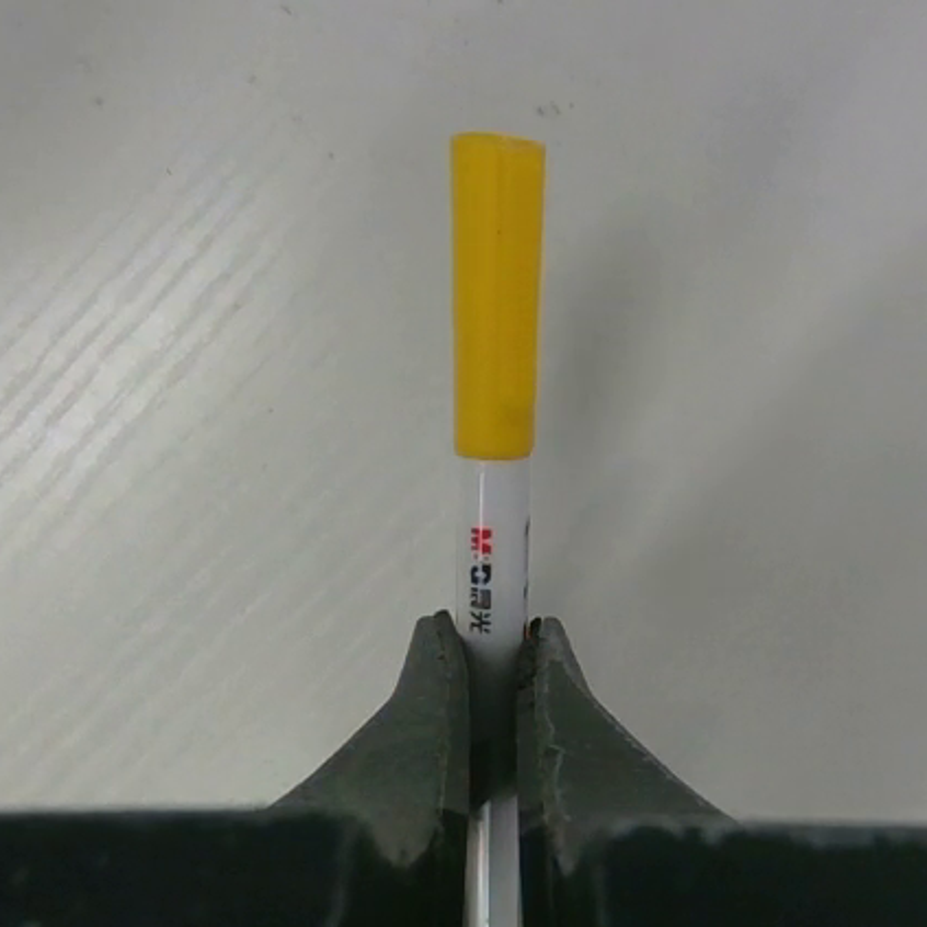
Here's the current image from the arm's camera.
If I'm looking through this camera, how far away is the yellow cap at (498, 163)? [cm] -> 11.0
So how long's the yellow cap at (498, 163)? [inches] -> 1.5
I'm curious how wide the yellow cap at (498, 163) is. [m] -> 0.010
